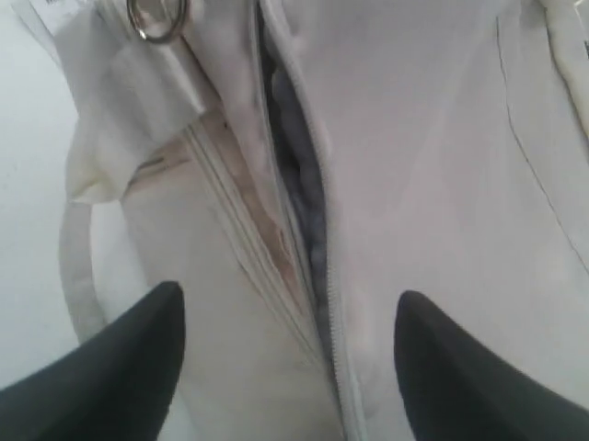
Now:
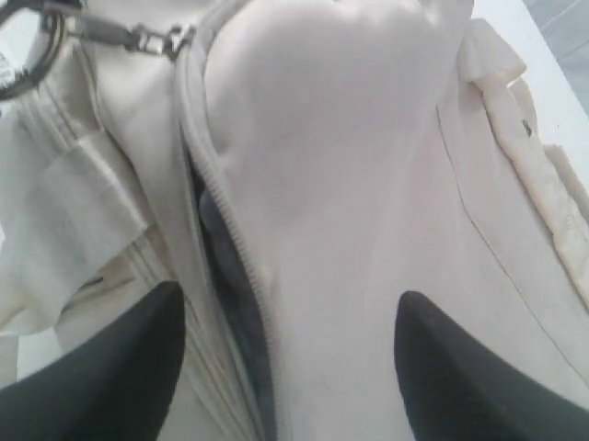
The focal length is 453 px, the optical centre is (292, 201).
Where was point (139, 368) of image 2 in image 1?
on the gripper
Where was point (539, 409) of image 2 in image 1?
on the gripper
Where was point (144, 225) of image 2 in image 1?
[202, 109]
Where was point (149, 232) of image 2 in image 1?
[205, 118]
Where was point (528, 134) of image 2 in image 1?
[587, 56]
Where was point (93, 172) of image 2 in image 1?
[158, 58]
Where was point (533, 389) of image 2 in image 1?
on the gripper
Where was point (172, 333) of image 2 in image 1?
on the gripper
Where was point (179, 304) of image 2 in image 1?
on the gripper
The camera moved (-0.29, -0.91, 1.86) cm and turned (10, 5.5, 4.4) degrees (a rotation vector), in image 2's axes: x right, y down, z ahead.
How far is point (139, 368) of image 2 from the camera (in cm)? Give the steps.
Match in image 1: it moves with the camera, so can't triangulate
Depth by eye ≈ 8.7 cm
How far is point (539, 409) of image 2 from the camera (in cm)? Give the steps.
Match in image 1: it moves with the camera, so can't triangulate
Depth by eye ≈ 7.0 cm
